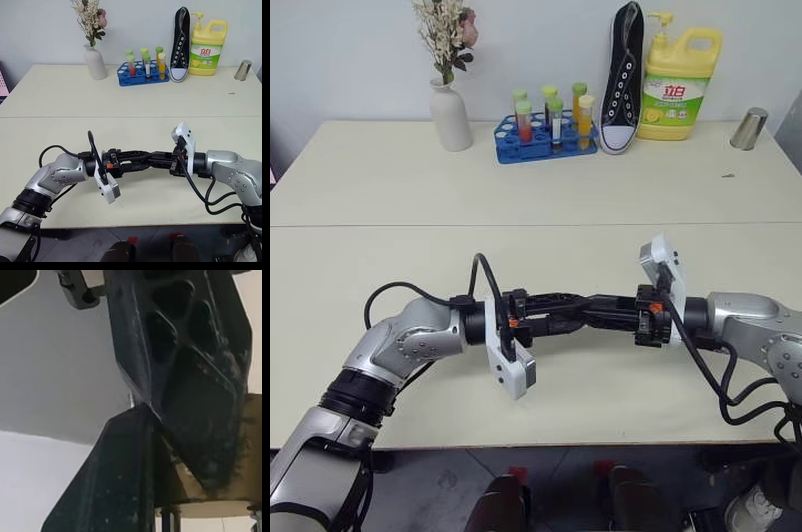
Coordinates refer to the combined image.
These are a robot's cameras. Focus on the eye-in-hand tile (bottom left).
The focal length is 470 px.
Q: Is the spot at pixel (217, 374) more remote from the camera than the spot at pixel (59, 425)?
A: no
Q: Guess how far the brass padlock at (255, 447) is from the lens.
A: 3.5 in
Q: Which is the more distant of the spot at pixel (121, 499) and the spot at pixel (238, 441)?
A: the spot at pixel (238, 441)
